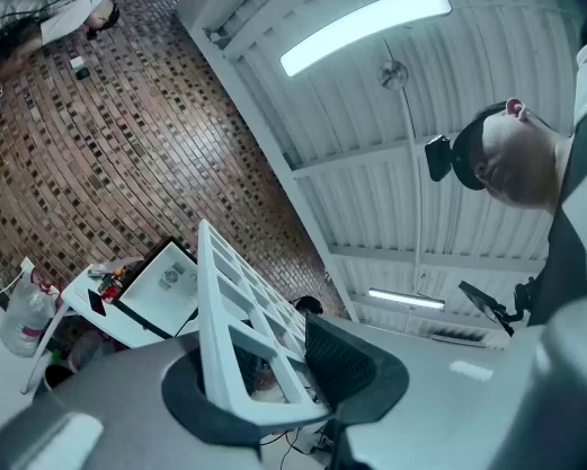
I want to know how far pixel (194,221) is from the camera. No need to be exact.
119 centimeters
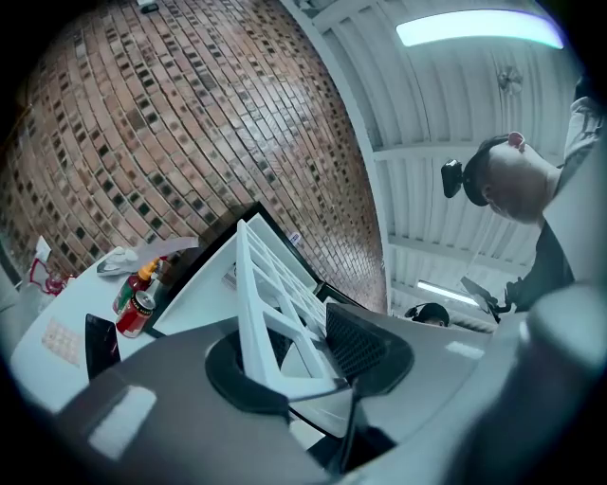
I want to know how far pixel (180,292) is from the camera. No need to be exact.
27 centimeters
